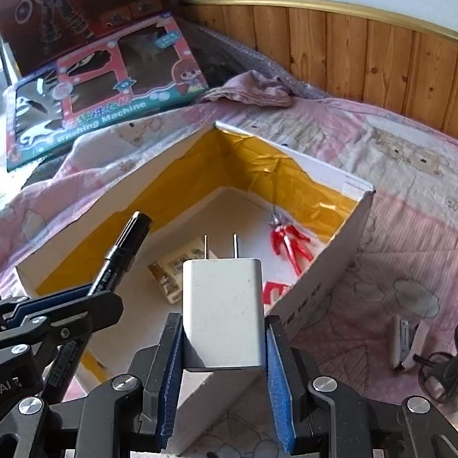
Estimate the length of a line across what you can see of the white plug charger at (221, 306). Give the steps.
Real size ≈ 4.2 cm
Edge pixels: (219, 258), (225, 369)
Size in pixels = √((225 - 219)² + (369 - 258)²) = 111 px
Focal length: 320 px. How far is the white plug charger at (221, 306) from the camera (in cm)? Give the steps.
Distance from the camera = focal length × real size / size in pixels = 320 × 4.2 / 111 = 12.1 cm
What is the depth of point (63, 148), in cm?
58.3
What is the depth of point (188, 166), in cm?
40.4
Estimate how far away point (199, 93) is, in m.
0.61
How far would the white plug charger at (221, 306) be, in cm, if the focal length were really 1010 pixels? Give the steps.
Distance from the camera = focal length × real size / size in pixels = 1010 × 4.2 / 111 = 38.2 cm
